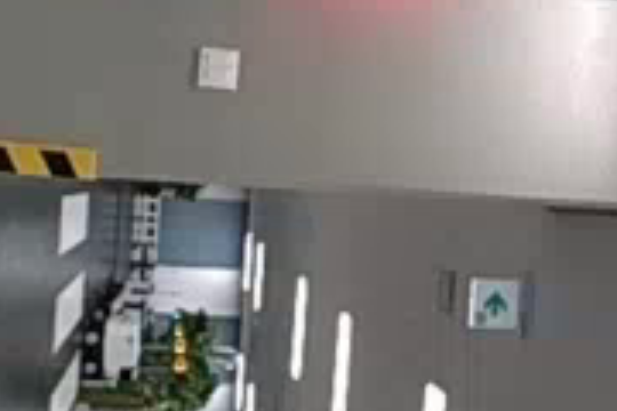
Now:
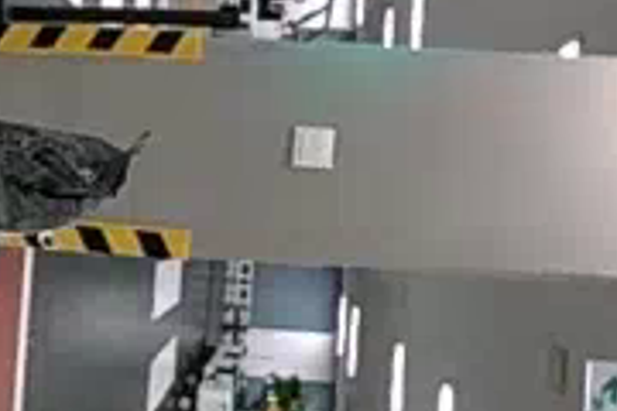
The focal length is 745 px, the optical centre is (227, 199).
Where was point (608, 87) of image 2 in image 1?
[496, 13]
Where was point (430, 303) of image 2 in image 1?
[331, 235]
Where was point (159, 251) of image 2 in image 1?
[65, 172]
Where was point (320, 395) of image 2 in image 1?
[226, 329]
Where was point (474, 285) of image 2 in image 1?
[373, 217]
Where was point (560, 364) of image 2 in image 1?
[448, 285]
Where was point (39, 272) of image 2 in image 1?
out of view
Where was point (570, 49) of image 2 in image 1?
out of view
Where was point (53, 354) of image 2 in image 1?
out of view
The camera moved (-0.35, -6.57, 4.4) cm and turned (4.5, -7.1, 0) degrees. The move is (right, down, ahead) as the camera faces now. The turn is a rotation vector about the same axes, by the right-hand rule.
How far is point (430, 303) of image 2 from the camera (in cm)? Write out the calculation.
In image 1: (331, 235)
Lens distortion: small
Without the rotation = (331, 235) rotated by (-4.5, 7.1, 0) degrees = (428, 296)
Shift in y = 296 - 303 = -7 px, too small to triangulate
Depth: about 743.9 cm
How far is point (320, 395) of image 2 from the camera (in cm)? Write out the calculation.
In image 1: (226, 329)
Lens distortion: small
Without the rotation = (226, 329) rotated by (-4.5, 7.1, 0) degrees = (320, 392)
Shift in y = 392 - 395 = -3 px, too small to triangulate
Depth: about 1361.7 cm
